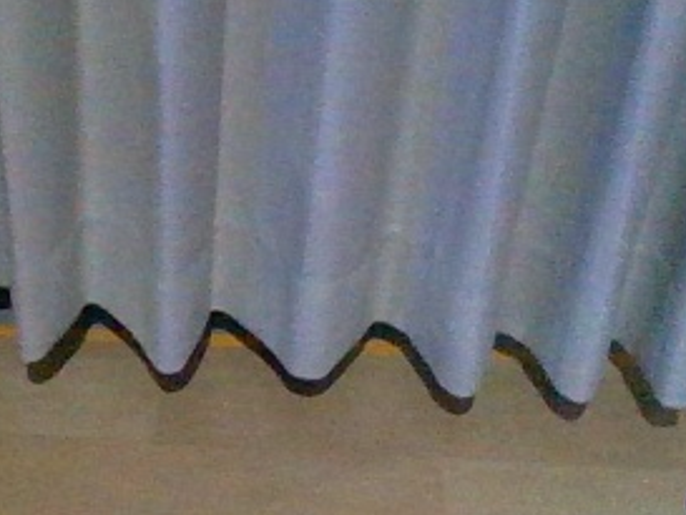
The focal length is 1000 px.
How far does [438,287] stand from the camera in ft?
3.109

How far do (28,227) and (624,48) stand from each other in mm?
528

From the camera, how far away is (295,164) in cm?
88.1

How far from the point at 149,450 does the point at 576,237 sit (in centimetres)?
44.1

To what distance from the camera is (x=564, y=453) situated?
3.074ft

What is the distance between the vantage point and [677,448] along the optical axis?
3.151ft

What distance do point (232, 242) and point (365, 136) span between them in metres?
0.182

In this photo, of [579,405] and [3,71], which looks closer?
[3,71]

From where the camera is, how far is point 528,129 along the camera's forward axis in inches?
33.01

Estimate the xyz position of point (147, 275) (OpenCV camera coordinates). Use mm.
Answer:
(-185, 17, 929)

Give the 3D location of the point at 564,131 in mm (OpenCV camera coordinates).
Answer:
(195, -113, 939)

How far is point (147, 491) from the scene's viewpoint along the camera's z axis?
0.839 meters

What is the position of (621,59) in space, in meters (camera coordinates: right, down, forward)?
(0.227, -0.164, 0.872)

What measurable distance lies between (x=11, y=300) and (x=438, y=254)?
0.407 meters

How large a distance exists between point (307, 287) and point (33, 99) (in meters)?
0.296

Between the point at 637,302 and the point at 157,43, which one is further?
the point at 637,302

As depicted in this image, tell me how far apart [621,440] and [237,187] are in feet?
1.389

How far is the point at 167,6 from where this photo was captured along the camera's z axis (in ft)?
2.548

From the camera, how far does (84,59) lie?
0.826 m

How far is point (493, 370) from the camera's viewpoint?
1038 millimetres
